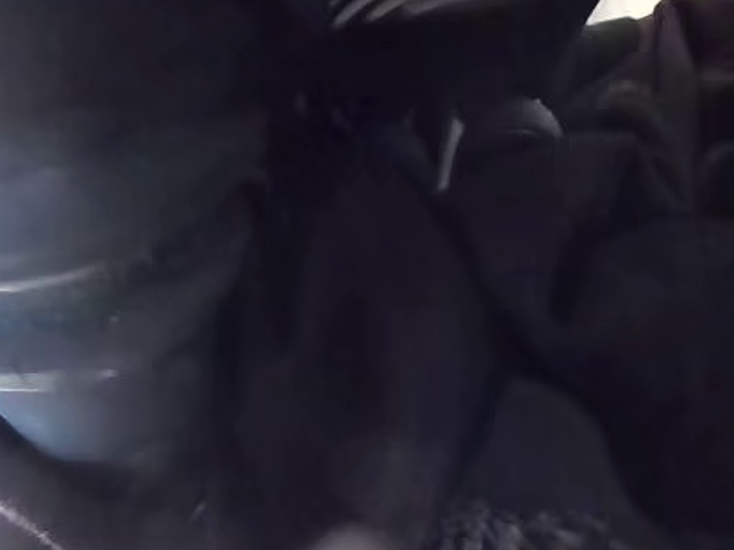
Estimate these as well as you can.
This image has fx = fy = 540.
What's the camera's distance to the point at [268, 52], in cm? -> Looks like 6.3 cm.
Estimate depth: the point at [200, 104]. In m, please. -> 0.057 m, roughly.
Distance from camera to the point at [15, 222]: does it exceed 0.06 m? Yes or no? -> No
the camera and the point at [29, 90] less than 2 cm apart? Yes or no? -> No
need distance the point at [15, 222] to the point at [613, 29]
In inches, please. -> It's about 4.6 in.
